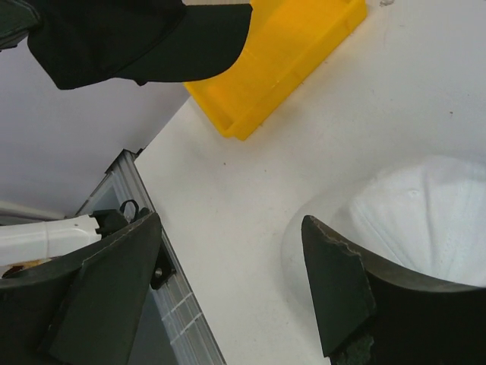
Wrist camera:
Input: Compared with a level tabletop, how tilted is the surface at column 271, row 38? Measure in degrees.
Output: 1 degree
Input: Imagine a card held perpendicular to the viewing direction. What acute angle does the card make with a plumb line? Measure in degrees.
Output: 52 degrees
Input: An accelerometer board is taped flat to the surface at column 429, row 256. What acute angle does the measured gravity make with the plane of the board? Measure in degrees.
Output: 86 degrees
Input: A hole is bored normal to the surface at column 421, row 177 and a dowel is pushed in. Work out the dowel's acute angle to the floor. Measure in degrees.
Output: 58 degrees
